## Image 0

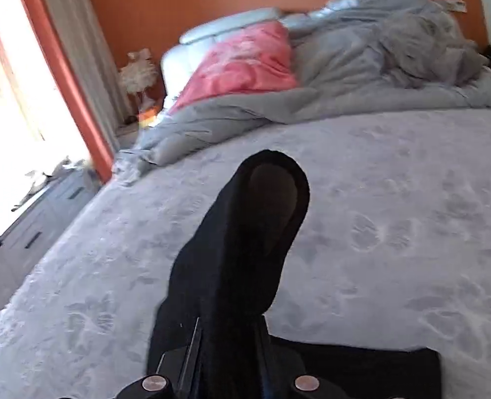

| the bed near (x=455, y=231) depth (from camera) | 43 centimeters |
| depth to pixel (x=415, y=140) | 75 centimeters |
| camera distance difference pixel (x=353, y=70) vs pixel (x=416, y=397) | 94 centimeters |
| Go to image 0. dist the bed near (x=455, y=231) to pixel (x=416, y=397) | 31 centimeters |
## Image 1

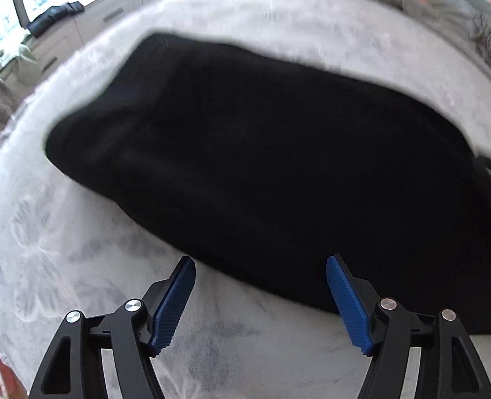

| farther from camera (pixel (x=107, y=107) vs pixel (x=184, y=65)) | pixel (x=184, y=65) |
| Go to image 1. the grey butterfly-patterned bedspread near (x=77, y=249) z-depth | 13 centimeters |
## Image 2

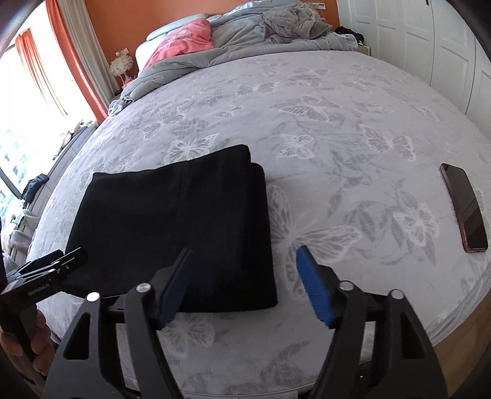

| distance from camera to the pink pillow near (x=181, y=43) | 88 centimeters |
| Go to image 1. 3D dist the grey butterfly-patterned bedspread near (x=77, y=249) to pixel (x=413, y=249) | 25 centimeters |
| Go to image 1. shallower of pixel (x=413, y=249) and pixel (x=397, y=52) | pixel (x=413, y=249) |
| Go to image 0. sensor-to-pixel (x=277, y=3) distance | 164 centimeters |
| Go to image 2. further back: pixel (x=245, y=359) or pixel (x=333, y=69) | pixel (x=333, y=69) |
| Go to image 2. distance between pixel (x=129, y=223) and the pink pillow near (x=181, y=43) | 130 centimeters |
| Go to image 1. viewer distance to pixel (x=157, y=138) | 12 centimeters |
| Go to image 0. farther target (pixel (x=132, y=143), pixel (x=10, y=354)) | pixel (x=132, y=143) |
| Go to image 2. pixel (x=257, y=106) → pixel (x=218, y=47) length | 101 centimeters |
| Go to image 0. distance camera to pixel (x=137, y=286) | 53 centimeters |
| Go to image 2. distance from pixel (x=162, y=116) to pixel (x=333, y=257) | 57 centimeters |
